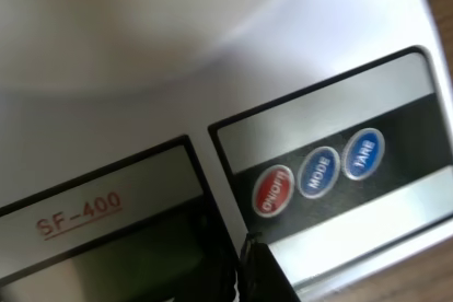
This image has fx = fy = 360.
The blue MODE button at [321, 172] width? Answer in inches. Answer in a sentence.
The blue MODE button at [321, 172] measures 0.4 inches across.
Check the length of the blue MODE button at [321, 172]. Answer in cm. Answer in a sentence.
The estimated length of the blue MODE button at [321, 172] is 1.6 centimeters.
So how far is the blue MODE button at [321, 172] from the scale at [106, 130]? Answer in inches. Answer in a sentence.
The straight-line distance between the blue MODE button at [321, 172] and the scale at [106, 130] is 2.3 inches.
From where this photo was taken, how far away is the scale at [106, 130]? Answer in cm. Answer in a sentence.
Measured from the camera, the scale at [106, 130] is 9.1 centimeters away.
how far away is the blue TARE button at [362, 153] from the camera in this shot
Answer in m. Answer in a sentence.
From the viewpoint of this photo, the blue TARE button at [362, 153] is 0.103 meters away.
